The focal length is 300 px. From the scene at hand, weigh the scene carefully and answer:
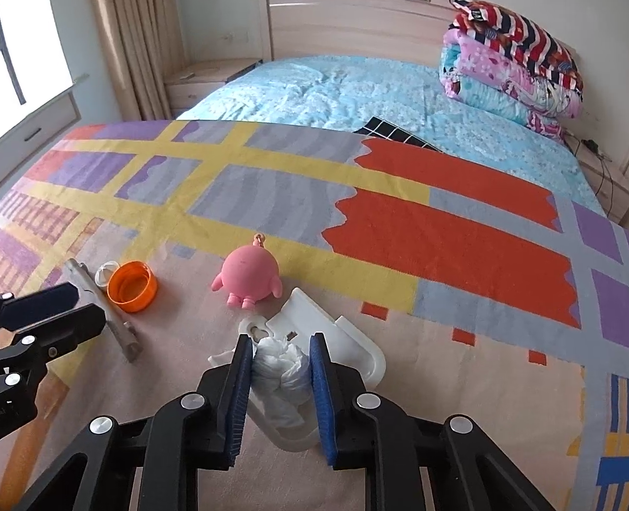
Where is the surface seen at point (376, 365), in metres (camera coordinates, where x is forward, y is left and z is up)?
(0.113, -0.025, -0.043)

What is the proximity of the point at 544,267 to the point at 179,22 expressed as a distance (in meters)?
2.225

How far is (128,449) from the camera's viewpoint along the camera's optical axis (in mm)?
54

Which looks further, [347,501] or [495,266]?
[495,266]

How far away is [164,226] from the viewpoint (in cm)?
19.2

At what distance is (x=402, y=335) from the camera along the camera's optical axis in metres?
0.143

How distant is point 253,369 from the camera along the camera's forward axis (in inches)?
4.31

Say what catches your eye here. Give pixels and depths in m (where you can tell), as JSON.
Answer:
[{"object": "crumpled white tissue", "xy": [280, 375], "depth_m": 0.109}, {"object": "strip", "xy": [102, 306]}, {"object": "pink toy", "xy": [249, 275], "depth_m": 0.143}, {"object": "white tray", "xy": [351, 341], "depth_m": 0.118}]

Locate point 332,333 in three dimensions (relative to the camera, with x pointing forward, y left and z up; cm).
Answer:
(12.2, -0.8, -3.2)

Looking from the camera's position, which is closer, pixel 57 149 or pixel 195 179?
pixel 195 179

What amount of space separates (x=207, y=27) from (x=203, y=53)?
8.12 inches

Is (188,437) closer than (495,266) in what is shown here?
Yes

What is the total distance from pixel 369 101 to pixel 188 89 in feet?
3.611

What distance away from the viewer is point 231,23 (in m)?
1.445

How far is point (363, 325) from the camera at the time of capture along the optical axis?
0.480 ft

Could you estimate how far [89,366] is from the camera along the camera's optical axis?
127 millimetres

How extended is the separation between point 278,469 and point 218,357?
0.193ft

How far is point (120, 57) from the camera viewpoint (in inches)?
42.67
